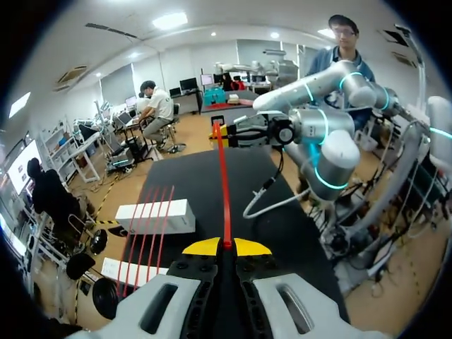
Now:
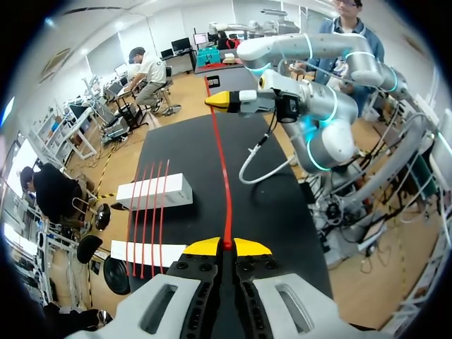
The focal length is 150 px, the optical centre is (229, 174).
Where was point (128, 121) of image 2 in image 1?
[134, 154]
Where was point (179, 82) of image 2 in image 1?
[185, 121]
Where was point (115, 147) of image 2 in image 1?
[118, 177]
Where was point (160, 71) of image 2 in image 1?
[168, 108]
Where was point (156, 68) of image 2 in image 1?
[164, 104]
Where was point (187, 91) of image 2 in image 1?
[192, 130]
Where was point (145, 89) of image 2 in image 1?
[152, 123]
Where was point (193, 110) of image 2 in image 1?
[198, 148]
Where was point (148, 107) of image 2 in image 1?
[154, 143]
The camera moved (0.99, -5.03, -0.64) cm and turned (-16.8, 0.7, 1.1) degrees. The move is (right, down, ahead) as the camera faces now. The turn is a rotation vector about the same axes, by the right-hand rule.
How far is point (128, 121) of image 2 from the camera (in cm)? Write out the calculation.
Same point in image 1: (134, 154)
Lens distortion: too large to triangulate
Depth ≈ 216.9 cm
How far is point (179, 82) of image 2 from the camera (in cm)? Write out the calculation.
Same point in image 1: (185, 121)
Lens distortion: too large to triangulate
Depth ≈ 331.9 cm
